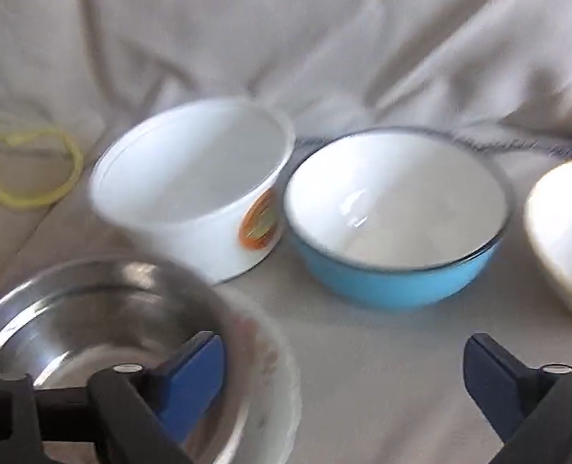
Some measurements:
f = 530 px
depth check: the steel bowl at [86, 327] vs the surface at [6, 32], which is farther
Checking the steel bowl at [86, 327] against the surface at [6, 32], the farther from the camera turns out to be the surface at [6, 32].
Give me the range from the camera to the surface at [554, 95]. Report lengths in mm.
Along the camera's viewing axis, the surface at [554, 95] is 448 mm out.
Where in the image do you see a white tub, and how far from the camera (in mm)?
[192, 179], 437 mm
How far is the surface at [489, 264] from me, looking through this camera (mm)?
The photo places the surface at [489, 264] at a depth of 363 mm.
